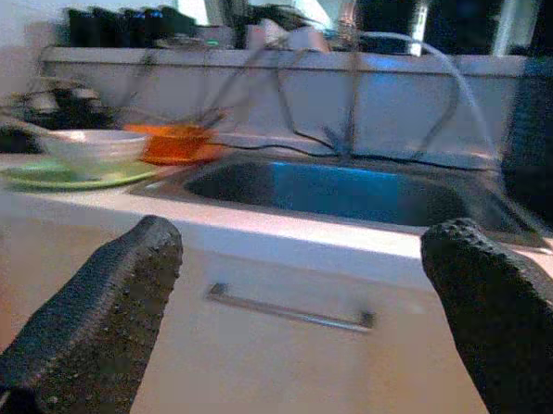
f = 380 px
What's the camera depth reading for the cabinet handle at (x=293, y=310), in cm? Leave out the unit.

43.1

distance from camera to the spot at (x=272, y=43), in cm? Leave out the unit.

87.0

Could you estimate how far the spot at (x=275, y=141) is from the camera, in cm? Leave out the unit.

93.3

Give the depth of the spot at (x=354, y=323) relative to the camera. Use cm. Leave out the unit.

41.3

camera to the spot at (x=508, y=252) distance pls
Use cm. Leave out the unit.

7.7

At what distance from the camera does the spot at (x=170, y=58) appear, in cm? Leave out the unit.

93.3

